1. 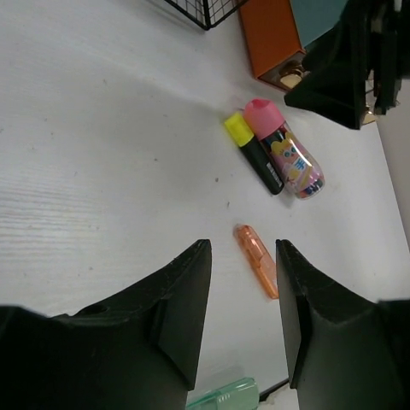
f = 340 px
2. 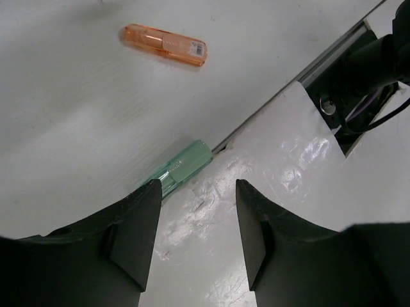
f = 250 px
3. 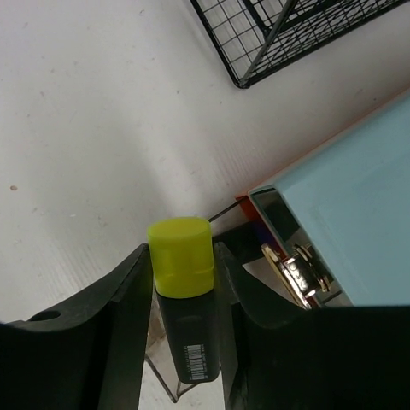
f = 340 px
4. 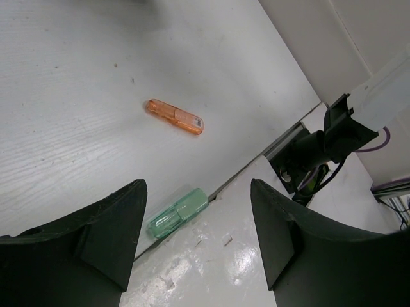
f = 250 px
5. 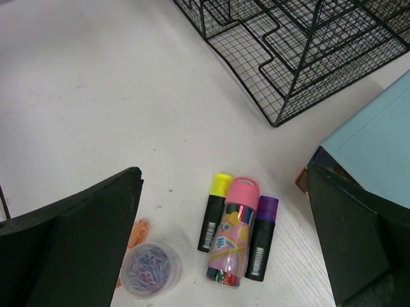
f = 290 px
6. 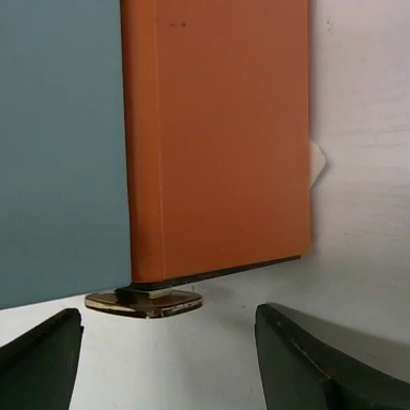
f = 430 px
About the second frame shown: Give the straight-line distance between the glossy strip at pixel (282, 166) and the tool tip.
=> approx. 180 millimeters
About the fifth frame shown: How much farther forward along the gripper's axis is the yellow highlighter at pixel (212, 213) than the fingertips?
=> approx. 84 millimeters
